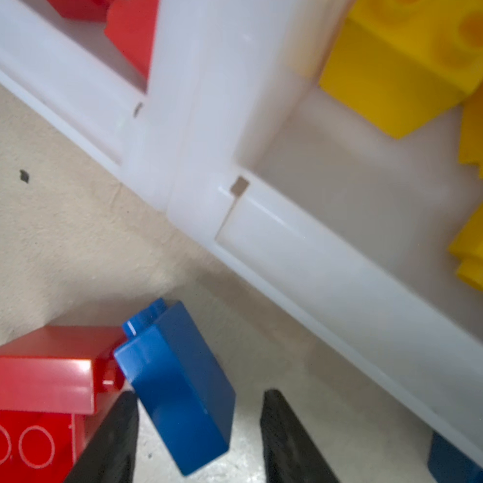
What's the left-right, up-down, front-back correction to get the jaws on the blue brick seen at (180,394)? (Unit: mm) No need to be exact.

5 to the left / 7 up / 1 forward

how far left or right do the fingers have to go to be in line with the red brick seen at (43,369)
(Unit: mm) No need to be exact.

48 to the left

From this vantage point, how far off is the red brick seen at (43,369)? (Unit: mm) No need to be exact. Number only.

101

